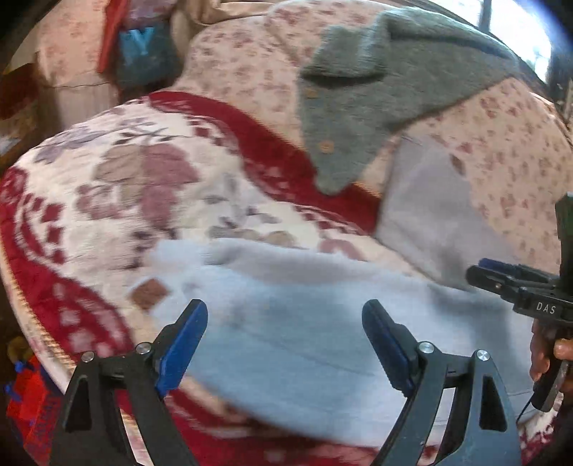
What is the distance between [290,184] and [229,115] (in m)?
0.189

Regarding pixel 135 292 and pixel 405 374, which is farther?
pixel 135 292

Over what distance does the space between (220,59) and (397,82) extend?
0.425 meters

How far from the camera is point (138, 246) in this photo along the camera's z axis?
0.202 meters

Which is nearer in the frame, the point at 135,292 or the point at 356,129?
the point at 135,292

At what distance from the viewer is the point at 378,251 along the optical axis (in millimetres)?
321

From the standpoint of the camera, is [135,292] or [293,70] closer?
[135,292]

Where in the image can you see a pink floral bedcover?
(509, 143)

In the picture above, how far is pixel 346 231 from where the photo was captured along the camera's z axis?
0.347m

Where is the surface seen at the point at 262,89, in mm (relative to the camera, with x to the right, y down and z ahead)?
(-49, -331, 397)

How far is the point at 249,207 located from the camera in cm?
33.5

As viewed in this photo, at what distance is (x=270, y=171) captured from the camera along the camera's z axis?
38.8 centimetres

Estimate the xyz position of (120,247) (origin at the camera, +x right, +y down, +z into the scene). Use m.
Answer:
(-0.172, 0.006, 0.184)

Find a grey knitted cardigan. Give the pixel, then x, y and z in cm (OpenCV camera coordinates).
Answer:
[376, 82], at (17.5, -30.3, 31.4)

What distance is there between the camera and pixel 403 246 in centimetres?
33.1

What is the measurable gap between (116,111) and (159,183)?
0.271 metres

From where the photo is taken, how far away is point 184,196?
259 mm

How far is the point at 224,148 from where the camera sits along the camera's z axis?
332 millimetres

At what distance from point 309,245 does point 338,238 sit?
2.14 inches
